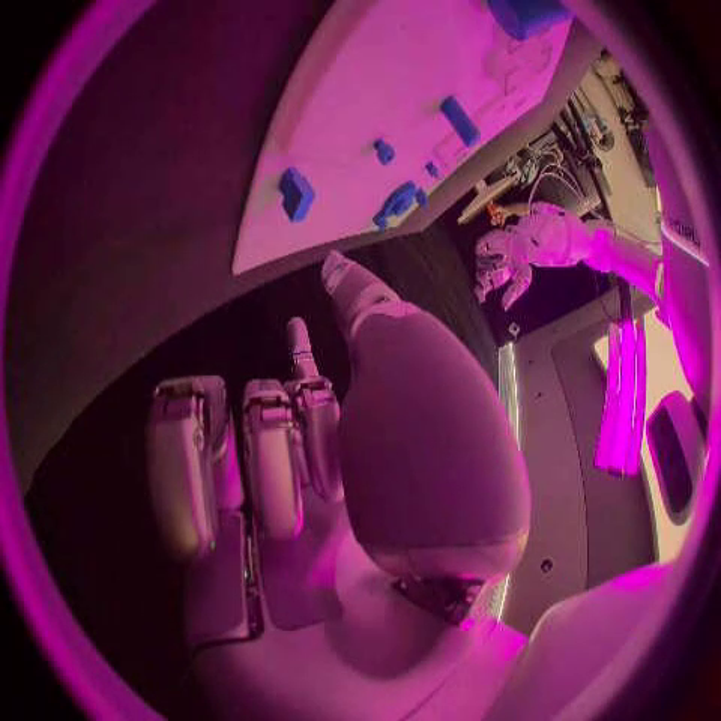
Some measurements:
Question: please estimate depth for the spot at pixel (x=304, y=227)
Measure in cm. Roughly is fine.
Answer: 19 cm

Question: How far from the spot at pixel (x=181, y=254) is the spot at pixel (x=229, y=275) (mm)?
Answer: 67 mm

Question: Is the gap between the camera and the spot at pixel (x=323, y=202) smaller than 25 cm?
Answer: yes

